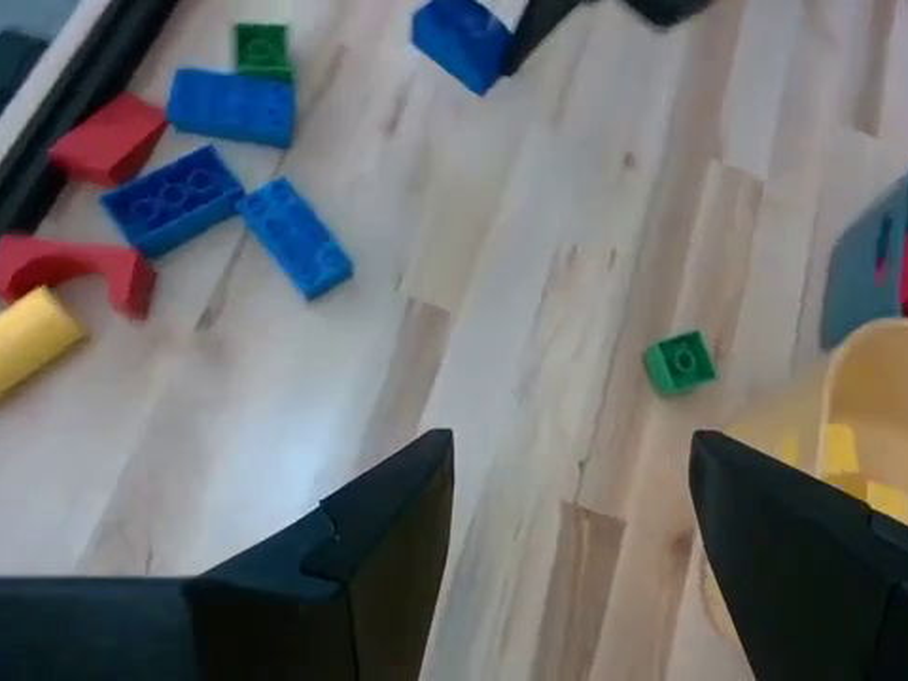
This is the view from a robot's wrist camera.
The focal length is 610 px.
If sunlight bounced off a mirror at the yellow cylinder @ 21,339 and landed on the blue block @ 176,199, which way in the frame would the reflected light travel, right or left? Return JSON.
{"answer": "right"}

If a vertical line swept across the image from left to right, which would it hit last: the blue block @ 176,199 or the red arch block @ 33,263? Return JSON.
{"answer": "the blue block"}

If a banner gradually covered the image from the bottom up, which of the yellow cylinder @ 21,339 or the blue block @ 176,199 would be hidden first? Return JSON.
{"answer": "the yellow cylinder"}

